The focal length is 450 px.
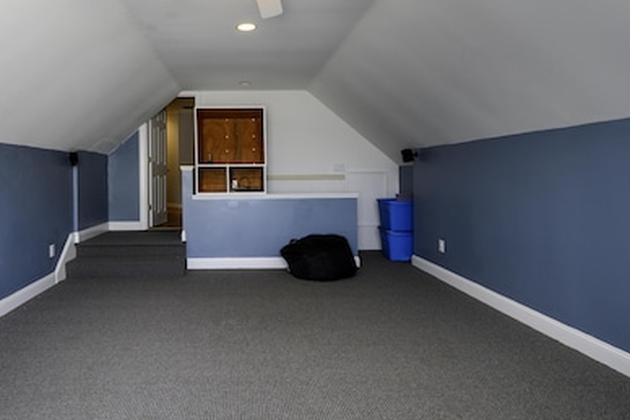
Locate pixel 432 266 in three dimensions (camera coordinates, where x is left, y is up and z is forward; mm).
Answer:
(-1270, -622, 5469)

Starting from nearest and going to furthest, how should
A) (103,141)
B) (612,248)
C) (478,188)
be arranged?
1. (612,248)
2. (478,188)
3. (103,141)

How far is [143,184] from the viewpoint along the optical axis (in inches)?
256

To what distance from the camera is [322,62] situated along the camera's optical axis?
16.1ft

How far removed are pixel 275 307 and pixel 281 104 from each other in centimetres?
349

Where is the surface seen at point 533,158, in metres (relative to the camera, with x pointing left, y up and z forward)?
(-1.58, 0.40, 3.69)

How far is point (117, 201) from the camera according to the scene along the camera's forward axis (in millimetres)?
6459

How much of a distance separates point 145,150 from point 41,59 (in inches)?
150

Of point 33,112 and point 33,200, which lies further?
point 33,200

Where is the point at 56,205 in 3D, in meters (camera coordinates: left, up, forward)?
(2.82, 0.05, 4.55)

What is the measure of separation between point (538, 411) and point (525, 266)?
1553 millimetres

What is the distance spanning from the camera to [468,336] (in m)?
3.51

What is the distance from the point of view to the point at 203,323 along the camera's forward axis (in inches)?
139

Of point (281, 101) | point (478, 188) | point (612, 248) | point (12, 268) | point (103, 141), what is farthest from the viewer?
point (281, 101)

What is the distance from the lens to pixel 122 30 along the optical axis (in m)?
3.23

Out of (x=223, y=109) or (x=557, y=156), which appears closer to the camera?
(x=557, y=156)

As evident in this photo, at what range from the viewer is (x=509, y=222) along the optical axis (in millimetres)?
4037

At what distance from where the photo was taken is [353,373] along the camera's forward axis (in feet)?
9.21

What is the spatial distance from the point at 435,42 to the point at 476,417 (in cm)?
231

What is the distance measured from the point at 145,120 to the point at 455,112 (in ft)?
13.7

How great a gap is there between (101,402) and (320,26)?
313 cm

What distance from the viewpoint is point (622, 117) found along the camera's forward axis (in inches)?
114

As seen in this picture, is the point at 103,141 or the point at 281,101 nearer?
the point at 103,141
